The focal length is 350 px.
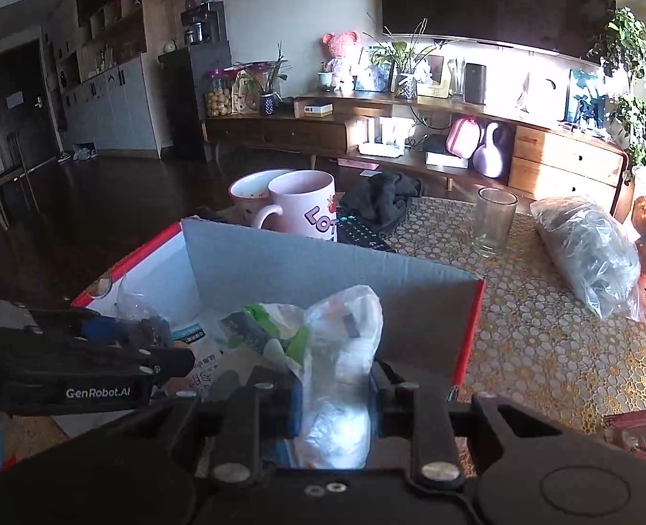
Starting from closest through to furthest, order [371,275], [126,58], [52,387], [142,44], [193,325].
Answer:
[52,387] < [371,275] < [193,325] < [142,44] < [126,58]

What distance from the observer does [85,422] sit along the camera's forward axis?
0.240 metres

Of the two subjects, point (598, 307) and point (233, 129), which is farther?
point (233, 129)

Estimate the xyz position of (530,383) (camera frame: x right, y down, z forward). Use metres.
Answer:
(0.187, 0.107, 0.267)

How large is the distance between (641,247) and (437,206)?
1.106 feet

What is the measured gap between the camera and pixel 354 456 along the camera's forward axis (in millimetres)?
117

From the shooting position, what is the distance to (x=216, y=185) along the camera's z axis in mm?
2158

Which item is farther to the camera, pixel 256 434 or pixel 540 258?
pixel 540 258

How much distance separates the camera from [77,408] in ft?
0.362

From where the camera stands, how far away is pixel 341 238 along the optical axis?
0.468 m

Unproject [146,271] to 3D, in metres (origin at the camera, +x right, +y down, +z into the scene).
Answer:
(-0.162, 0.006, 0.300)

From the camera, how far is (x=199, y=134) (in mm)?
2415

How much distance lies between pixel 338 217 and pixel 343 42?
5.821 ft

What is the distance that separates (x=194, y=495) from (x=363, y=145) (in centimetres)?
200.1

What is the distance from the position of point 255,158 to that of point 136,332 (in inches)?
93.44

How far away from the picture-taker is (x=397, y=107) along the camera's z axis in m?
1.779

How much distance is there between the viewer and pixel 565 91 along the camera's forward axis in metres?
1.309

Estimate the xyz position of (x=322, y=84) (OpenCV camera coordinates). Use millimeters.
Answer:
(-13, -1061, 1931)

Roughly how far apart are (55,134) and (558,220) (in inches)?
227.77

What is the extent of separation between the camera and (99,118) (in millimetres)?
3184

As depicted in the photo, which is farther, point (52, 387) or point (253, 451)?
point (52, 387)

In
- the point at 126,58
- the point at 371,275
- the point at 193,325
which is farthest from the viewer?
the point at 126,58

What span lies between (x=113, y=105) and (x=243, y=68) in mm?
1802
